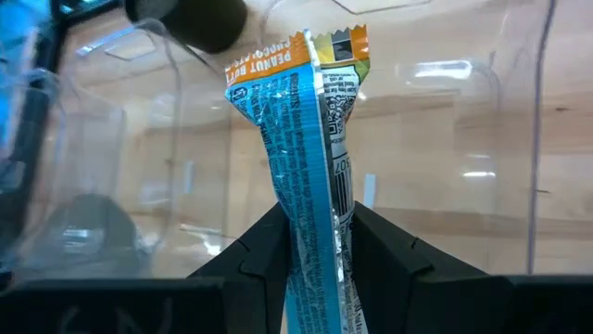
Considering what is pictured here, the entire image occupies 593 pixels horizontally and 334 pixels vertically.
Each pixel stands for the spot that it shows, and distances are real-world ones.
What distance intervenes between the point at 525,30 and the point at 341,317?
26.3cm

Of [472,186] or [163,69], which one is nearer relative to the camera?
[472,186]

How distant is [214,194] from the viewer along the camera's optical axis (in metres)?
0.347

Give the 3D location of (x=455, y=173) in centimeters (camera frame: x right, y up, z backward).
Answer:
(12.6, -0.7, -23.5)

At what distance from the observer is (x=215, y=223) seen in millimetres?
340

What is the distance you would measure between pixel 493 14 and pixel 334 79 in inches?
9.66

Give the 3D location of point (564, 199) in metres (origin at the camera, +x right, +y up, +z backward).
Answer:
(0.183, -0.023, -0.202)

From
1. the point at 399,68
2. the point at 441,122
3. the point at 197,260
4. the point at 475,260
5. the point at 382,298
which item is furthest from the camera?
the point at 197,260

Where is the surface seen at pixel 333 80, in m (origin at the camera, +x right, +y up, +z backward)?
(0.010, 0.021, -0.077)

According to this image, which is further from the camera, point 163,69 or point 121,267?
point 163,69

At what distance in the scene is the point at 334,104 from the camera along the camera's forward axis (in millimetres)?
76

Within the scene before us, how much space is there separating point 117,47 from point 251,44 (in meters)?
0.292

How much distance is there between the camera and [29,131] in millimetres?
571

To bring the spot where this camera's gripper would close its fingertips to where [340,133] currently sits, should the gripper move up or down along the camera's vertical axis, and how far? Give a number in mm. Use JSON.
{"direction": "up", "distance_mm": 27}

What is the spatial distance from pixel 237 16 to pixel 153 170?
0.226m

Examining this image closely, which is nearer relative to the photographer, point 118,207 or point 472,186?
point 472,186

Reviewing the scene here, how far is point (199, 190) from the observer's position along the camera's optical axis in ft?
1.177

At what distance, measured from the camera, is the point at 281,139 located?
0.260 ft

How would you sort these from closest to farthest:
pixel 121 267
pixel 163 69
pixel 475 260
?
pixel 475 260, pixel 121 267, pixel 163 69

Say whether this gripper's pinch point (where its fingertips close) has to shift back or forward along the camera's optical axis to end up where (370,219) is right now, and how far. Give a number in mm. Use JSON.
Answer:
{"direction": "back", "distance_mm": 21}

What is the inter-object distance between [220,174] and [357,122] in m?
0.166

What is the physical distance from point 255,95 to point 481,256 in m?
0.219

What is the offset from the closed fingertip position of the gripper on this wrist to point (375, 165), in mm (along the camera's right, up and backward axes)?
(61, 18, -157)

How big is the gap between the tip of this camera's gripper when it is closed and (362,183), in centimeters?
16.7

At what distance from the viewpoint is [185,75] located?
409mm

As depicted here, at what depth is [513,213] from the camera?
214 mm

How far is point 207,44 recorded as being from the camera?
0.361 metres
